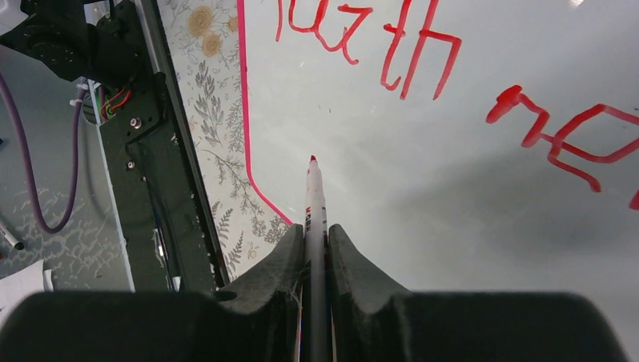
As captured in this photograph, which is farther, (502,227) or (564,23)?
(502,227)

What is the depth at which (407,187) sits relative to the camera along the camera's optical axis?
7.83 inches

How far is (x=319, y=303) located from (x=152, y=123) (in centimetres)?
40.8

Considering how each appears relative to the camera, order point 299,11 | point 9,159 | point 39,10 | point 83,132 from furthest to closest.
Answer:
point 9,159 → point 83,132 → point 39,10 → point 299,11

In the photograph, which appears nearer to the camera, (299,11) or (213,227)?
(299,11)

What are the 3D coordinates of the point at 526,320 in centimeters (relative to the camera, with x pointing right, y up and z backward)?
(1.9, -1.3, -3.1)

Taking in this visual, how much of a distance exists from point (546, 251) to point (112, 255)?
0.478 metres

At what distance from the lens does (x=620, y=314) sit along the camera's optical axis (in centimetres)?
14.8

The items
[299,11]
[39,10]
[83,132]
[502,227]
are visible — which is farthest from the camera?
[83,132]

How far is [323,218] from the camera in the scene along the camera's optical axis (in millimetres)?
145

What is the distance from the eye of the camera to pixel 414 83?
6.35 inches

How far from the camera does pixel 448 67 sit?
0.147 meters

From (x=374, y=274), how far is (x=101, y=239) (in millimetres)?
480

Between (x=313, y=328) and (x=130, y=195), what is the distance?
426 mm

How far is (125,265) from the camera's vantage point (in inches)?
17.17

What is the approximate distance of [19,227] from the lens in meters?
0.530

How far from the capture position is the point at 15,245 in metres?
0.516

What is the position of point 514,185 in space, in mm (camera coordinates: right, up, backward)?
(86, -2, -152)

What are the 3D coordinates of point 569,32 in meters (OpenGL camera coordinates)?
(0.082, 0.048, -0.113)

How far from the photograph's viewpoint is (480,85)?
5.56 inches

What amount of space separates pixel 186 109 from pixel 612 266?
423 millimetres

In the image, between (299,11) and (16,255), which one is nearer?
(299,11)

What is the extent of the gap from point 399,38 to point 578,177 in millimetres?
92
